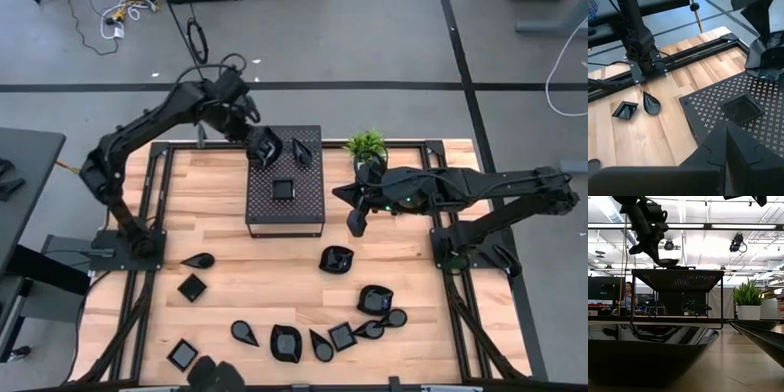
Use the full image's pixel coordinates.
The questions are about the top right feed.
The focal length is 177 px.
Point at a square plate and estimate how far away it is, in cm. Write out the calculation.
Pixel: (742, 109)
Opposite edges: (726, 116), (755, 101)
Apparent span = sqrt((755 - 726)^2 + (116 - 101)^2) = 33 px
Real span ≈ 6.4 cm
Depth = focal length * real span / apparent span = 177 * 6.4 / 33 = 34.3 cm
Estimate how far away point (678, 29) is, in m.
2.692
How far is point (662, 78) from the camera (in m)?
0.648
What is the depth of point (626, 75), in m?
0.656
